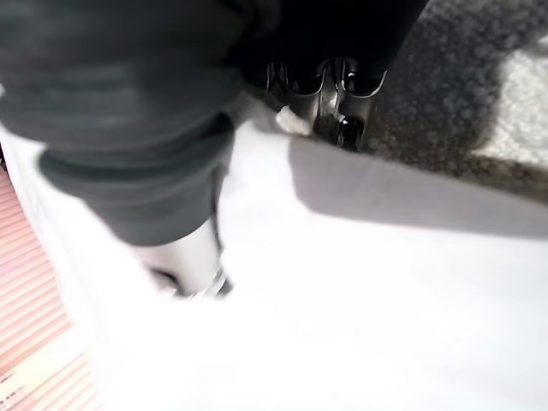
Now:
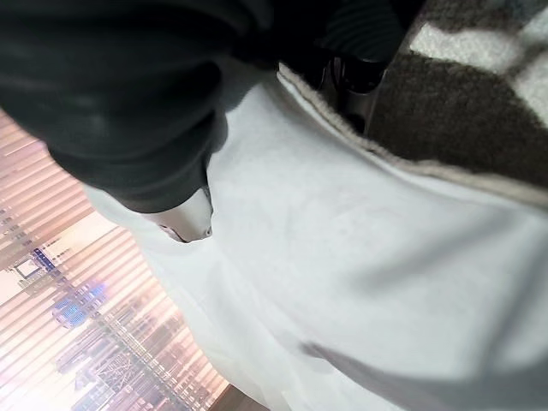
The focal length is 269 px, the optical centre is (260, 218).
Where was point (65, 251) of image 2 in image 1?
out of view
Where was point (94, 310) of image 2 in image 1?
out of view
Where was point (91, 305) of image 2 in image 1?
out of view
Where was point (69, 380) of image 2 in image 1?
out of view
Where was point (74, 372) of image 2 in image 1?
out of view
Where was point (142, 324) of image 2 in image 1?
out of view
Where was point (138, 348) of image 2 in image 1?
out of view
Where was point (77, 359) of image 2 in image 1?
out of view
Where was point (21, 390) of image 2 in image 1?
out of view
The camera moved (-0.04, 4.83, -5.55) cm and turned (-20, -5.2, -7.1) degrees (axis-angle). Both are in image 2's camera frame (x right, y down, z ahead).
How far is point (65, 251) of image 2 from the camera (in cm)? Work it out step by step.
In image 1: out of view, so can't triangulate
Estimated depth ≈ 79.4 cm
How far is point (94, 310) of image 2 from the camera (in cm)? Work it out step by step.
In image 1: out of view, so can't triangulate
Estimated depth ≈ 79.9 cm
